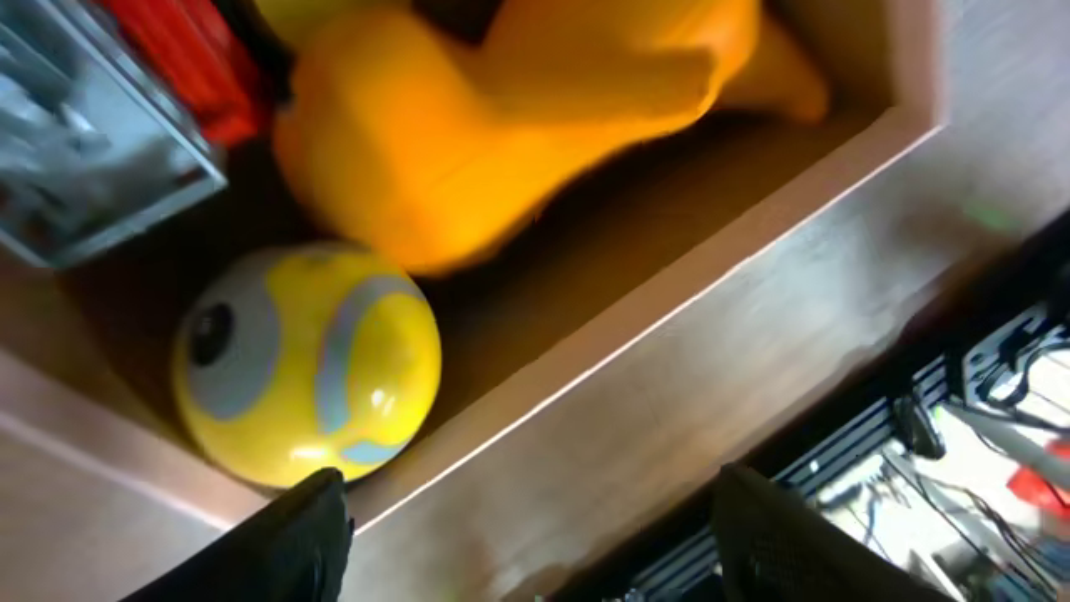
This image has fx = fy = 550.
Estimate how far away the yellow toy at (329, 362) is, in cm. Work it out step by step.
Real size ≈ 5.4 cm
Edges: (175, 379), (439, 350)
Size in the image = sqrt((439 - 175)^2 + (379 - 350)^2) = 266 px
Depth = focal length * real size / size in the image = 550 * 5.4 / 266 = 11.2 cm
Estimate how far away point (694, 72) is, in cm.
10.5
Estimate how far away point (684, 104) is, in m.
0.10
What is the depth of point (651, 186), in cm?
16.8
